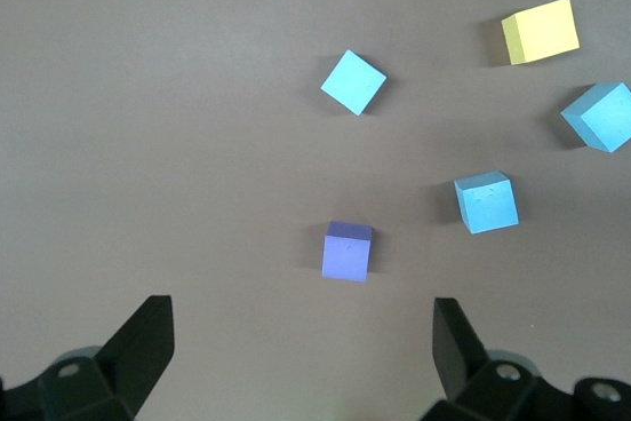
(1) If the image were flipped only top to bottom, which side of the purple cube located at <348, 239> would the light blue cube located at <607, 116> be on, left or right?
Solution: right
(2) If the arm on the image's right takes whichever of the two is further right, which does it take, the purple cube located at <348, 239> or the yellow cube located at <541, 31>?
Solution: the yellow cube
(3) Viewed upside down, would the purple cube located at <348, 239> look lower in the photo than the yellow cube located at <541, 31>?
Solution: no
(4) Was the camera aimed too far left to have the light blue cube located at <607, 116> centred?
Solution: yes
